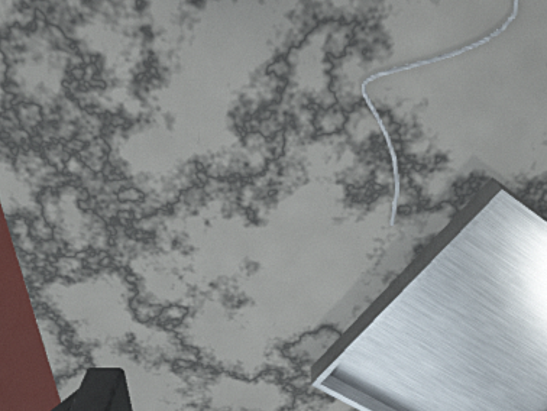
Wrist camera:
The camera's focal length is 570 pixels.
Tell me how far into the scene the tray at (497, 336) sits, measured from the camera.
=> approximately 47.8cm
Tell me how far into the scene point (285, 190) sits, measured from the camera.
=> approximately 42.2cm
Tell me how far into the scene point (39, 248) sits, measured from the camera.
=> approximately 44.9cm
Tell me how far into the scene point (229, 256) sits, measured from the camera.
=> approximately 45.0cm
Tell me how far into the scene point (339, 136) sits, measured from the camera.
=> approximately 40.3cm
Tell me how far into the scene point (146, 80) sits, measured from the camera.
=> approximately 38.8cm
